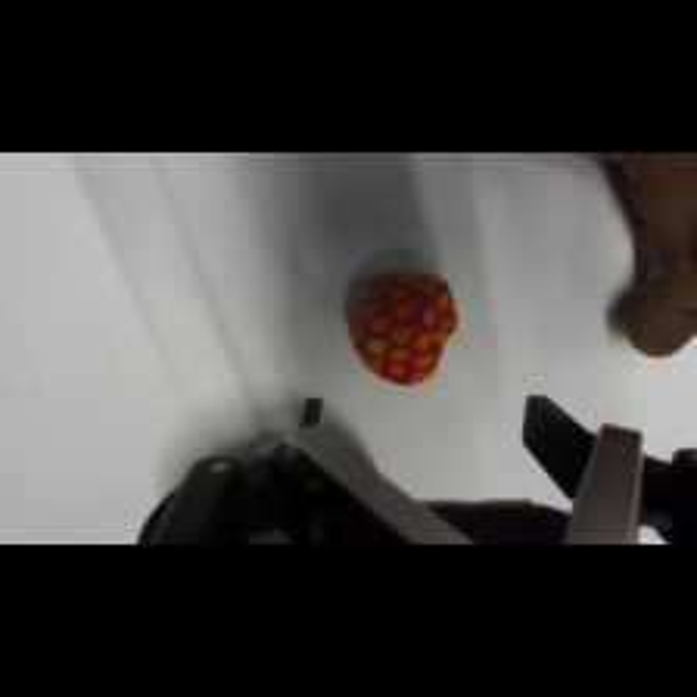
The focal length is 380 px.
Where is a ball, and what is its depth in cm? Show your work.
Pixel: (402, 328)
Edge pixels: (375, 371), (424, 274)
Apparent span = sqrt((424 - 375)^2 + (371 - 274)^2) = 109 px
Real span: about 6.6 cm
Depth = focal length * real span / apparent span = 380 * 6.6 / 109 = 23.0 cm
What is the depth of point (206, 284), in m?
0.258
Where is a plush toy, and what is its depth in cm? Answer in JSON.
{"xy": [661, 250], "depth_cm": 23.3}
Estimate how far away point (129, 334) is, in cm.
26.6
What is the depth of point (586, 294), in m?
0.270
